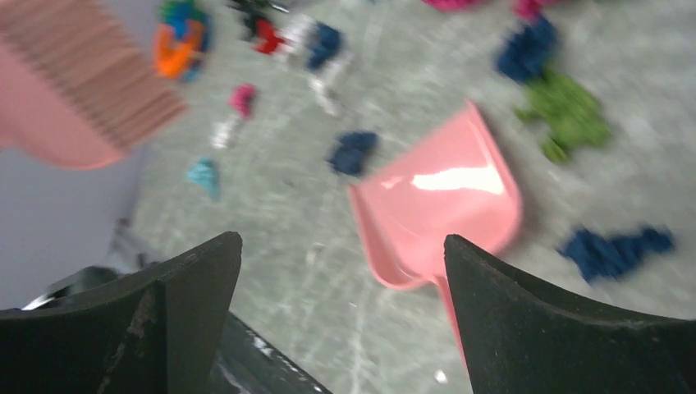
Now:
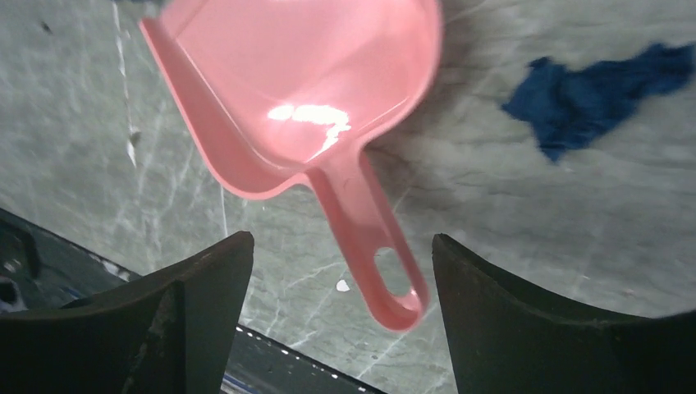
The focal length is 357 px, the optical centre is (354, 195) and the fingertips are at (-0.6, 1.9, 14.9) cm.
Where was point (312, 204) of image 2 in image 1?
[428, 307]
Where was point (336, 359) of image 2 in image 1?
out of view
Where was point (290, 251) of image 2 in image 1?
[405, 341]
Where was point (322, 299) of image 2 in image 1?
[422, 386]
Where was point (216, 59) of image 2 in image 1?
[386, 210]
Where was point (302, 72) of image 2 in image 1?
[434, 222]
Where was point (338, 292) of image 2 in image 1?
[436, 382]
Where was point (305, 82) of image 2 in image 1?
[435, 228]
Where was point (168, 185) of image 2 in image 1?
[328, 283]
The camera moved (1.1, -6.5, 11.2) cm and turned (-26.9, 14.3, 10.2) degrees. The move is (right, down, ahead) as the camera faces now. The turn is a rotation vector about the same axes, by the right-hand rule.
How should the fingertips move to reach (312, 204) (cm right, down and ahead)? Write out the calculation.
Same point in image 1: (428, 307)
Lens distortion: small
Corrected for the turn = (428, 307) rotated by (26.9, -14.3, -10.2) degrees = (339, 129)
Shift in y = 129 - 204 = -75 px
Pixels from centre = 129 - 195 = -66 px
Depth = (focal length * move down - pixels from centre * move ahead) / shift = (357 * (-6.5) - (-66) * 11.2) / (-75) = (-2320.5 - (-739.2)) / (-75) = -1581.3 / (-75) = 21.1 cm
Right of the camera = (x - centre x) * depth / focal length = (312 - 354) * 21.1 / 357 = -2.5 cm
Down from the camera = (y - centre y) * depth / focal length = (204 - 195) * 21.1 / 357 = 0.5 cm
Offset = (right, down, depth) - fingertips = (-2.5, 0.5, 21.1) - (-0.6, 1.9, 14.9) = (-1.9, -1.4, 6.2) cm
If I closed now, would that point be between the fingertips? no
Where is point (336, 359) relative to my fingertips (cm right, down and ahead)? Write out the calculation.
Same point in image 1: out of view, so can't triangulate
Estimated depth ~ 24.5 cm
Right of the camera = (x - centre x) * depth / focal length = (336 - 354) * 24.5 / 357 = -1.2 cm
Down from the camera = (y - centre y) * depth / focal length = (359 - 195) * 24.5 / 357 = 11.3 cm
Offset = (right, down, depth) - fingertips = (-1.2, 11.3, 24.5) - (-0.6, 1.9, 14.9) = (-0.6, 9.4, 9.6) cm
If I closed now, would that point be between the fingertips? no
